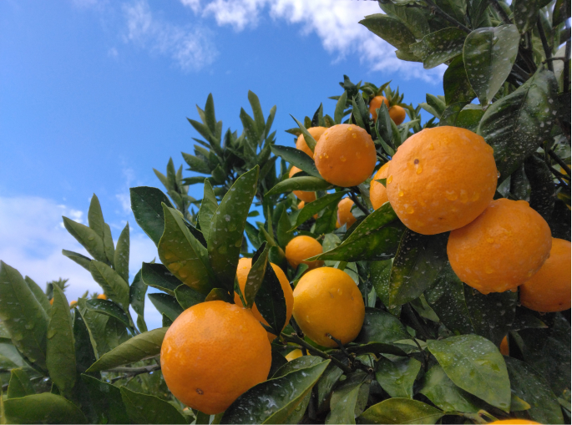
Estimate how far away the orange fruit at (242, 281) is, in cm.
28.6
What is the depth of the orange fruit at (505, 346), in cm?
36.6
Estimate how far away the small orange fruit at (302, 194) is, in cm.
61.5
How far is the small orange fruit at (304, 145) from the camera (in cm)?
57.1
